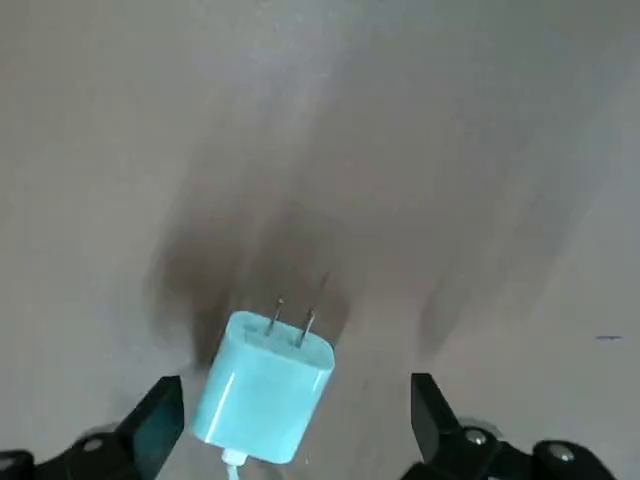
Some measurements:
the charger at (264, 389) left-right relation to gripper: Left.
